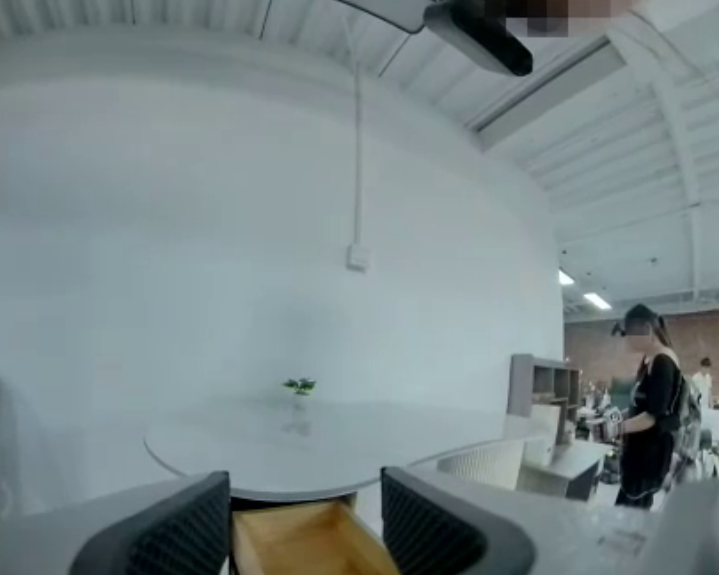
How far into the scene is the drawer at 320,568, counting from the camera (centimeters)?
It's 31.3cm away.
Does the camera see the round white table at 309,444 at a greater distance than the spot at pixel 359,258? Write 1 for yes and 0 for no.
0
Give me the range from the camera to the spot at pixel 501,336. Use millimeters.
1492mm, roughly.
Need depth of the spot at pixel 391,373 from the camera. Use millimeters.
About 1061mm from the camera.
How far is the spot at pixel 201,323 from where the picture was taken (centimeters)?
Around 74.3cm.
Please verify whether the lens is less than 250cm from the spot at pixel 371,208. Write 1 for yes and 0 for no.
1
